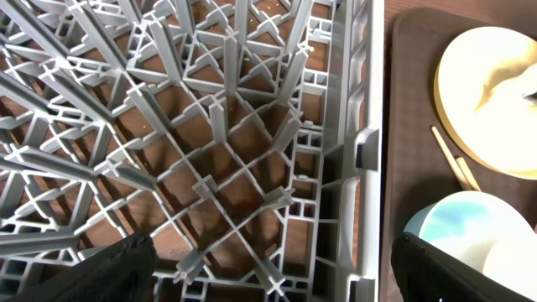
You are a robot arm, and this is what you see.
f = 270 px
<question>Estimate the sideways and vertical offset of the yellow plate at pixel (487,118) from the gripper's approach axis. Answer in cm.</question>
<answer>24.9 centimeters to the right and 3.0 centimeters down</answer>
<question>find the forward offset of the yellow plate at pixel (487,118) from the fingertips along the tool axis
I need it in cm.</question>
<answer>22.5 centimeters</answer>
